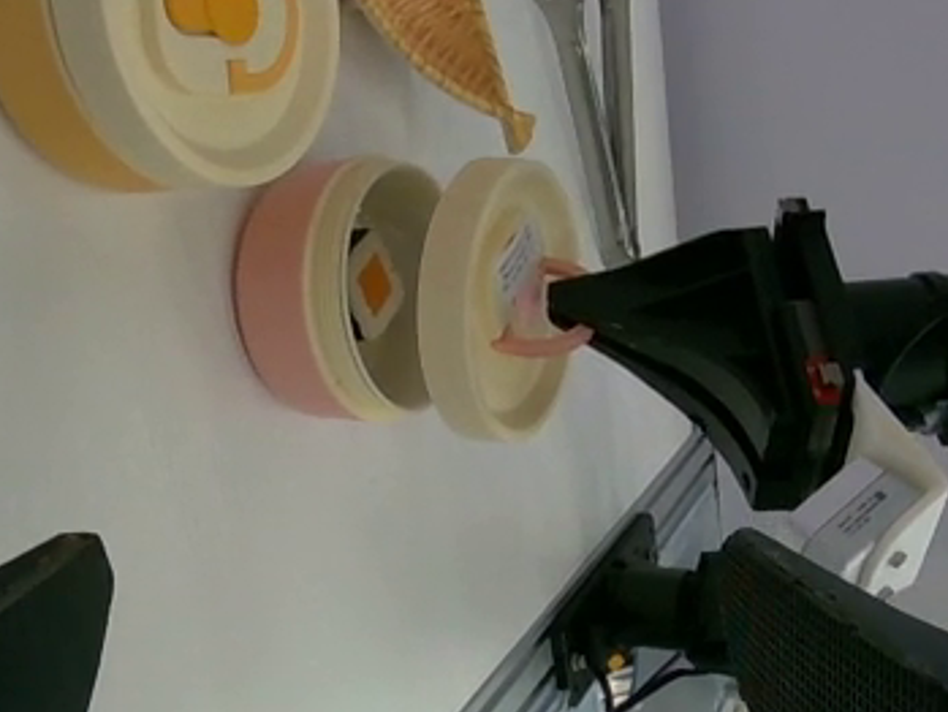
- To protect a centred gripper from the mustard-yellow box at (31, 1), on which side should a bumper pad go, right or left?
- left
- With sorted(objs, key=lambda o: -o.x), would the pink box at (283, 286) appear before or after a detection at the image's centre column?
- after
